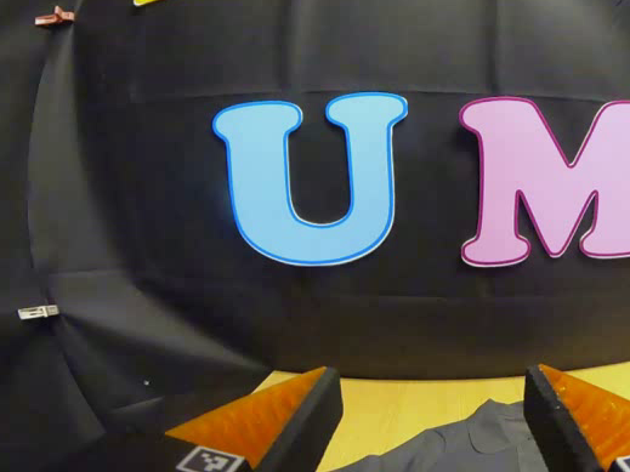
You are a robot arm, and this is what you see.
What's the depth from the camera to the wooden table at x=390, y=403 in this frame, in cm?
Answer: approx. 69.3cm
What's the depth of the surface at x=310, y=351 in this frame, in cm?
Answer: approx. 78.2cm
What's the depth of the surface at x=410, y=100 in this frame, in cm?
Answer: approx. 56.7cm
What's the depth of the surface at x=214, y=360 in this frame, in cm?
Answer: approx. 85.2cm
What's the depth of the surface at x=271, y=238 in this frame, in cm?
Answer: approx. 68.9cm
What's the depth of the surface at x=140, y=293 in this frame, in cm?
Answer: approx. 81.3cm
